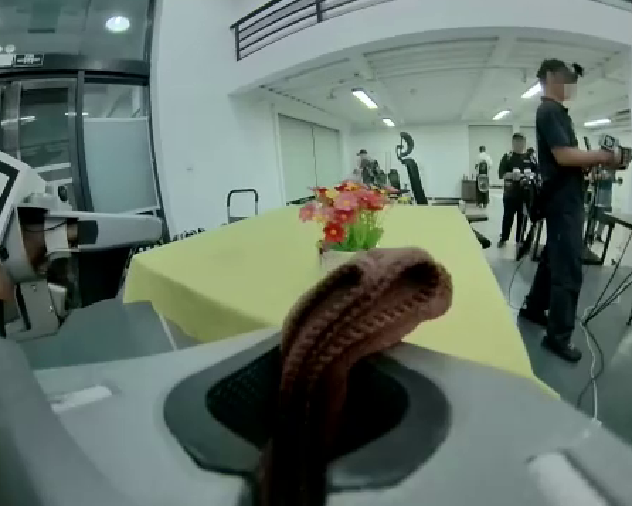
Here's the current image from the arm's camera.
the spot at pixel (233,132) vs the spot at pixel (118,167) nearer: the spot at pixel (118,167)
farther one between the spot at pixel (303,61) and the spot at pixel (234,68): the spot at pixel (234,68)
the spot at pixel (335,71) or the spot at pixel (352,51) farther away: the spot at pixel (335,71)
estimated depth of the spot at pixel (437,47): 1.80 m
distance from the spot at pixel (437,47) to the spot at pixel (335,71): 1.58 m
